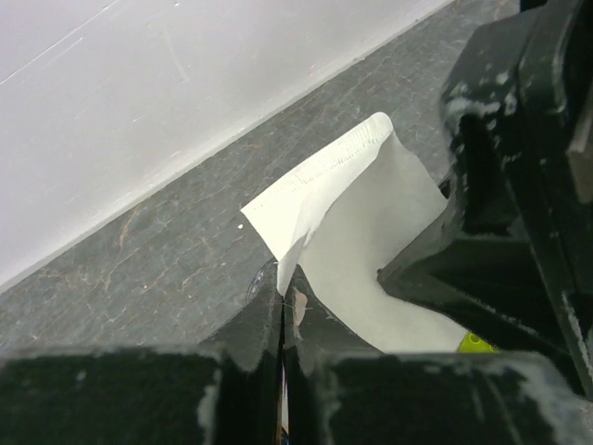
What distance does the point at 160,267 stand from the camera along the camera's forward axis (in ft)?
1.811

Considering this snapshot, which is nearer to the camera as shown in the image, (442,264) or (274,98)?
(442,264)

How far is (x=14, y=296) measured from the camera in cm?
64.1

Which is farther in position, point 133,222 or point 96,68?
point 133,222

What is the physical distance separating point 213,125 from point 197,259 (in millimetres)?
214

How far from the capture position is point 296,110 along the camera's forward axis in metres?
0.597

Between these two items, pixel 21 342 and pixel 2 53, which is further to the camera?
pixel 21 342

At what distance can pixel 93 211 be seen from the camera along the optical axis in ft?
2.108

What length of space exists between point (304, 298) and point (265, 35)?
1.697 ft

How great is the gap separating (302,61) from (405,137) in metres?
0.204

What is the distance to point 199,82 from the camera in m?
0.558

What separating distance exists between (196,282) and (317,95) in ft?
1.045

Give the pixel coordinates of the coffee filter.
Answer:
(355, 213)

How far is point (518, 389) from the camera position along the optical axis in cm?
3.2

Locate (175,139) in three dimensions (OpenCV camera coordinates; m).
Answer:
(-0.185, -0.127, 0.609)

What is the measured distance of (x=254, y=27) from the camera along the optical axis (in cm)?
53.1

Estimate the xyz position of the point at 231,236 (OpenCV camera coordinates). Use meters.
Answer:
(-0.087, 0.019, 0.531)

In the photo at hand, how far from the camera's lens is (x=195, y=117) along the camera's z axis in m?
0.593
